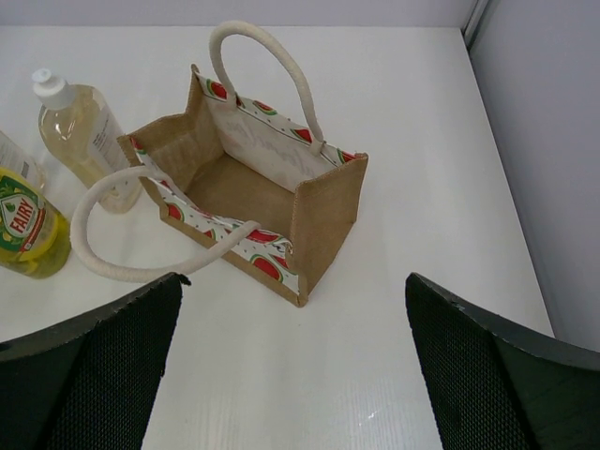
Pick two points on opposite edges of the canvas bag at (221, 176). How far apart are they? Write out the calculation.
Real span: about 25.5 cm
Edges: (142, 128), (338, 248)
Apparent span = sqrt((338 - 142)^2 + (248 - 128)^2) = 230 px
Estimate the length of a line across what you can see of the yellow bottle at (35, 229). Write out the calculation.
Real span: about 10.7 cm
Edges: (35, 188), (35, 277)
Apparent span = 277 - 188 = 89 px
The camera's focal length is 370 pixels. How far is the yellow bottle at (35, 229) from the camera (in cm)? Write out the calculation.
Distance = focal length * real span / apparent span = 370 * 10.7 / 89 = 44.5 cm
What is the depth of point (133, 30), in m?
0.665
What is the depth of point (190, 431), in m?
0.374
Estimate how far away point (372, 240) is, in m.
0.474
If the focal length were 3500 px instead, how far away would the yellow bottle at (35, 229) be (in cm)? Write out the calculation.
Distance = focal length * real span / apparent span = 3500 * 10.7 / 89 = 420.8 cm
